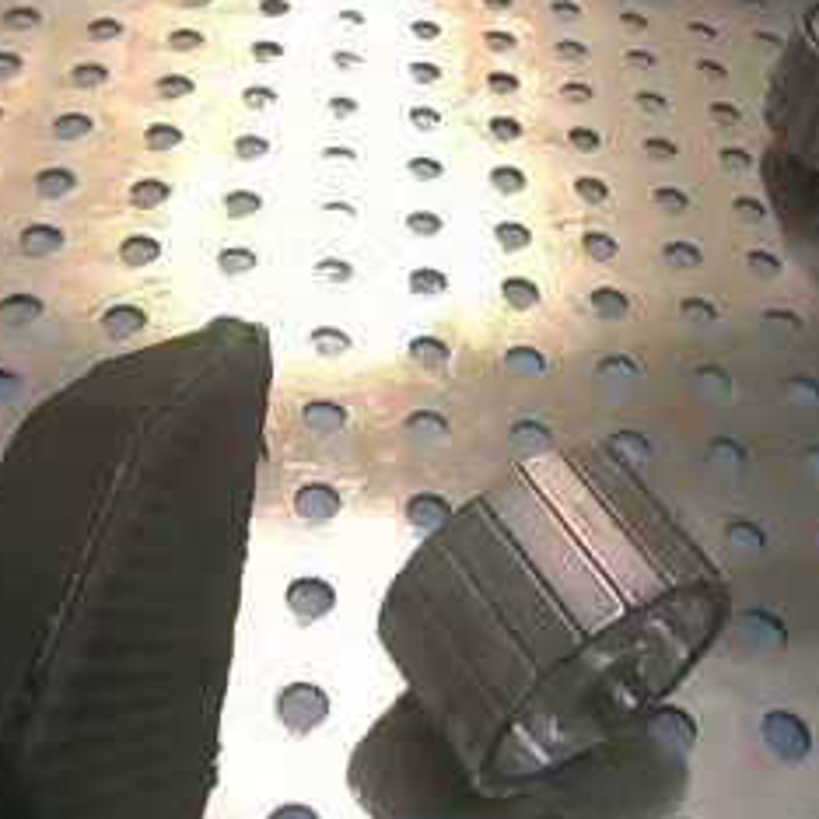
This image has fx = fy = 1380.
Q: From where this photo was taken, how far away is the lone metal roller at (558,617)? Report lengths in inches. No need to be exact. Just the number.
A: 6
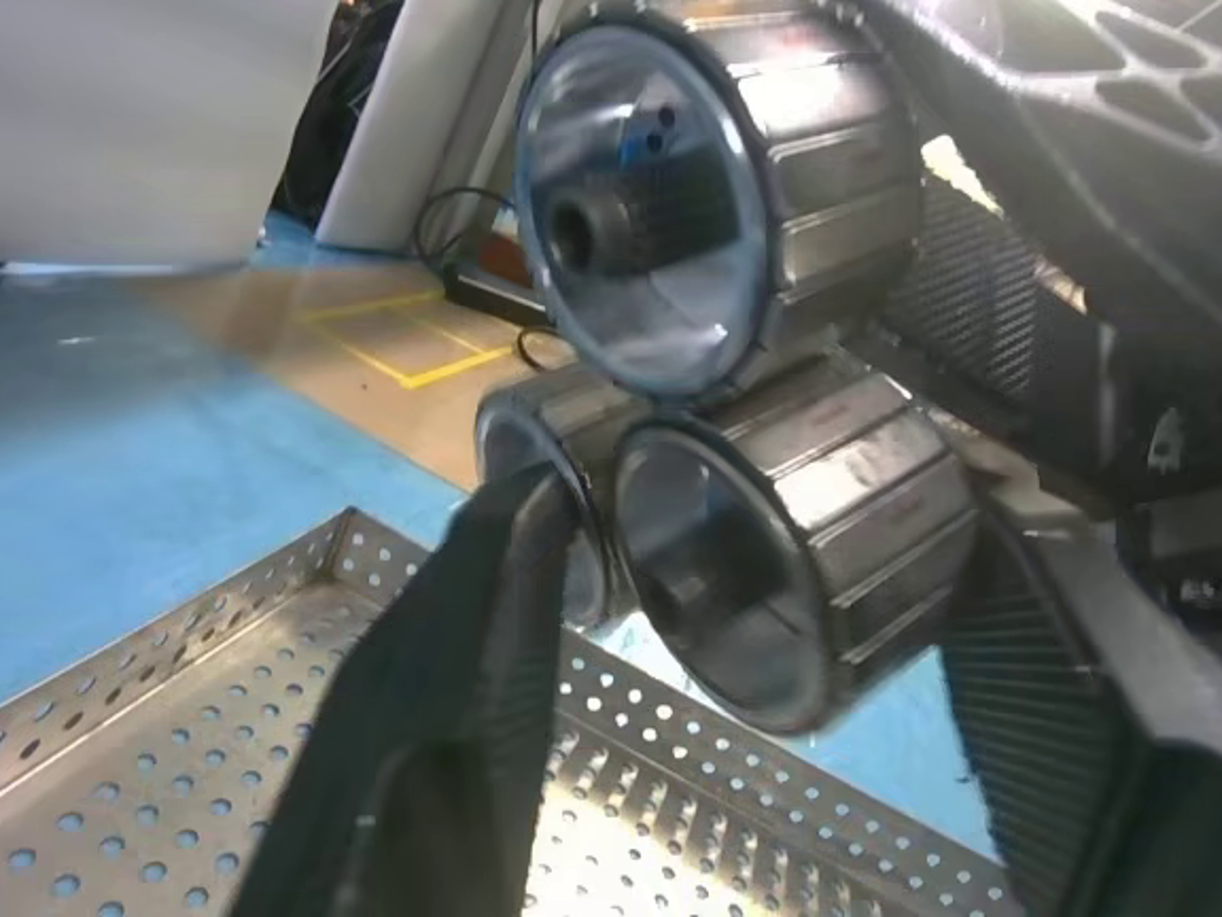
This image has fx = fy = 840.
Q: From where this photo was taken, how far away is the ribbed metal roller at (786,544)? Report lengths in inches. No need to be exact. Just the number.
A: 3
